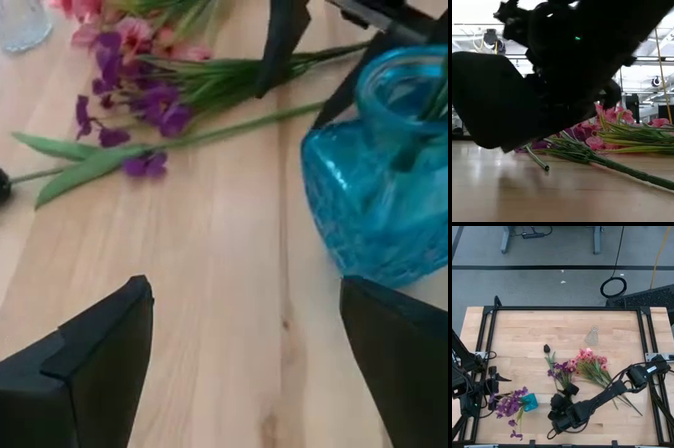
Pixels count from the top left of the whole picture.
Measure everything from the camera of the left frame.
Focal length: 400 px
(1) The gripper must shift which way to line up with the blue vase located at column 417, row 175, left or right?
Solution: It's right for the blue vase located at column 417, row 175.
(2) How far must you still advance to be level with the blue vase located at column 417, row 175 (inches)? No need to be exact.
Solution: Looks like 2in.
